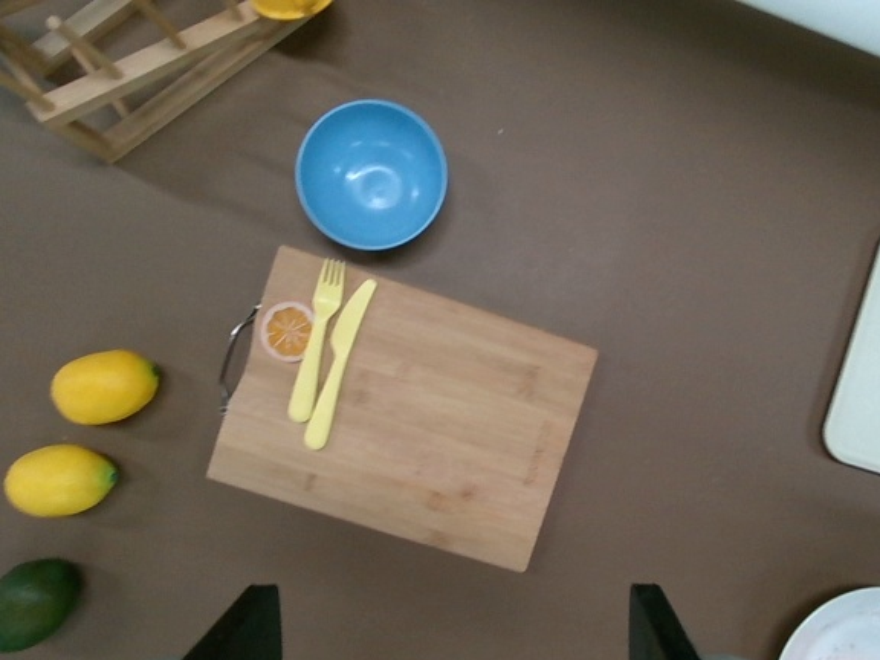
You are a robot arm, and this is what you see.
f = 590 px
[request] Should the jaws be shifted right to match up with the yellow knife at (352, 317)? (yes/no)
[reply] no
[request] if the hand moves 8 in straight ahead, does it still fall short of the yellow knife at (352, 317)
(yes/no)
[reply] yes
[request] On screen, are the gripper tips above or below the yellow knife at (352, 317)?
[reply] below
